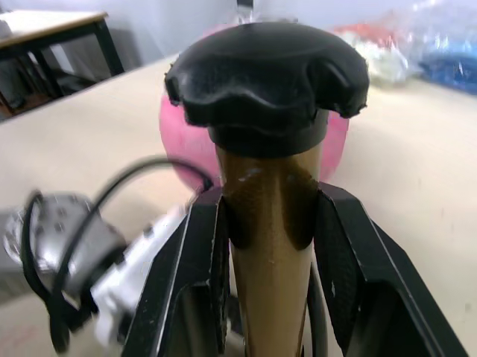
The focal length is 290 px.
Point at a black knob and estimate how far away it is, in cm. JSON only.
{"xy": [269, 78], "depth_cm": 5.9}
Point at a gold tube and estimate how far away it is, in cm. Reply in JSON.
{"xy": [270, 193], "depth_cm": 7.4}
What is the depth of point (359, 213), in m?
0.070
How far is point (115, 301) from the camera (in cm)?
15.0
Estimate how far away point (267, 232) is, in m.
0.082
